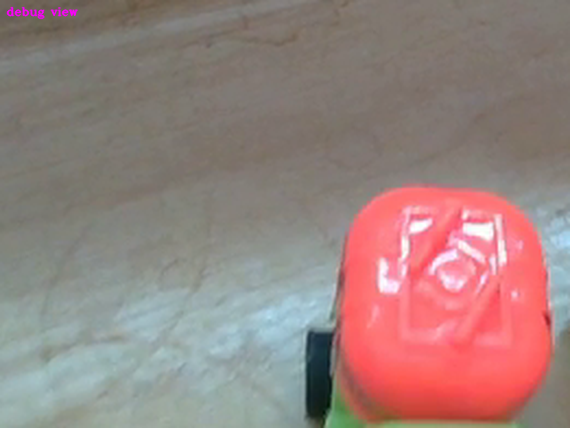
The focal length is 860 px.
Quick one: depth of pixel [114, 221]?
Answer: 5.8in.
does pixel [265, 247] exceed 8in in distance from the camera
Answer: No.
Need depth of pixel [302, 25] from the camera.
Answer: 6.7in.
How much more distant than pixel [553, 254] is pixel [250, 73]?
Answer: 1.0in.
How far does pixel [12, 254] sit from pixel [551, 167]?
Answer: 3.6in.
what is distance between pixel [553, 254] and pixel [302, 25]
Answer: 2.7in.
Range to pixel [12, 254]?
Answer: 5.7in.
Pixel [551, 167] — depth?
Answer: 5.9in.
